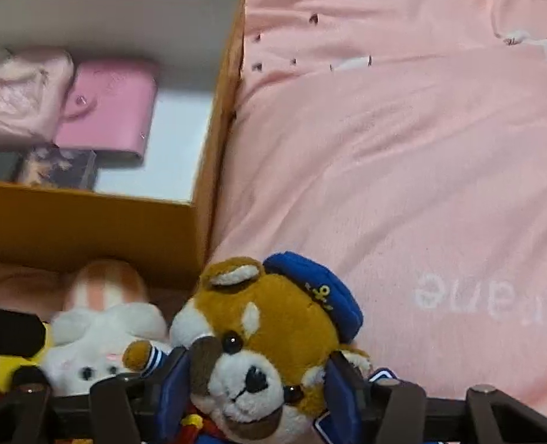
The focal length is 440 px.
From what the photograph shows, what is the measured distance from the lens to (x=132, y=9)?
0.326 m

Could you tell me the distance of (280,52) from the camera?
1.375ft

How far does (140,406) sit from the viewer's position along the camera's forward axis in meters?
0.087

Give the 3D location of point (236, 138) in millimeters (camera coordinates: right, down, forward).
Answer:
(-28, -64, 333)

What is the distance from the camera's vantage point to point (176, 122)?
0.362 m

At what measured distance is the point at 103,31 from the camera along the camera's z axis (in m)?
0.347

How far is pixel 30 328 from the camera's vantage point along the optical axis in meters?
0.151

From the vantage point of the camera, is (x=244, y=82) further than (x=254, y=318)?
Yes

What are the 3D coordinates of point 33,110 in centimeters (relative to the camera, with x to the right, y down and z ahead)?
(-19.2, -9.5, 31.0)

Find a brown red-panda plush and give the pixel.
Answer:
[260,330]

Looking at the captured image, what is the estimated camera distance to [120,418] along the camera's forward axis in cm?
7.3

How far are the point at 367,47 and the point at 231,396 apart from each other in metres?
0.403

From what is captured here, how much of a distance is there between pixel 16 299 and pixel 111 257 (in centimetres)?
8.9

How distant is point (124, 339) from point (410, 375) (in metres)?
0.138

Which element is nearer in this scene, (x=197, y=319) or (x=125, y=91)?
(x=197, y=319)

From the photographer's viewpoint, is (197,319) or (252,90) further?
(252,90)

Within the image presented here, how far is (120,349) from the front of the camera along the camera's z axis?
0.659 feet
